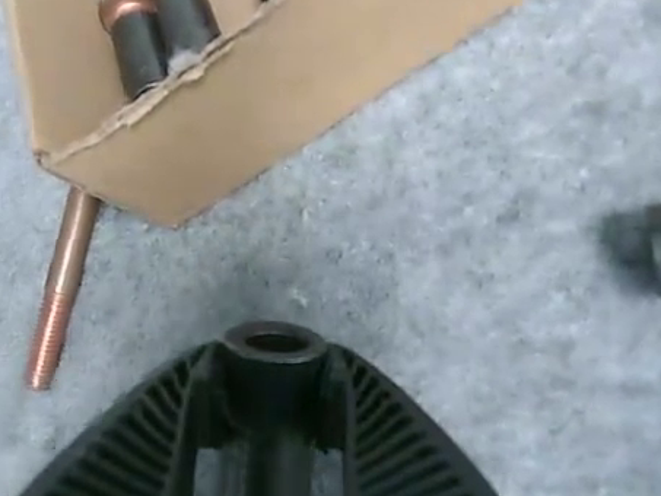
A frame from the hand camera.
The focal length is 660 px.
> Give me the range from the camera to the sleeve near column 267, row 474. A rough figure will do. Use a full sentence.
Measured from the camera, the sleeve near column 267, row 474 is 116 mm away.
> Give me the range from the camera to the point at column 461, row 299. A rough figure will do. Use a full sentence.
Measured from the camera, the point at column 461, row 299 is 149 mm away.
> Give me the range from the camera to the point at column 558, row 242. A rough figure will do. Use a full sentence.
Measured from the camera, the point at column 558, row 242 is 144 mm away.
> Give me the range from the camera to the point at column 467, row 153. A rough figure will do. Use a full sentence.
Measured from the camera, the point at column 467, row 153 is 160 mm away.
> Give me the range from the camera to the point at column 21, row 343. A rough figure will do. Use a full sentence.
Measured from the camera, the point at column 21, row 343 is 208 mm away.
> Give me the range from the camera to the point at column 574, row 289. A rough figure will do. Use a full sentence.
Measured from the camera, the point at column 574, row 289 is 139 mm away.
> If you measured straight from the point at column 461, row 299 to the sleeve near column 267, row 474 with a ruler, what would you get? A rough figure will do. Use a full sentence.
The actual distance between the point at column 461, row 299 and the sleeve near column 267, row 474 is close to 59 mm.
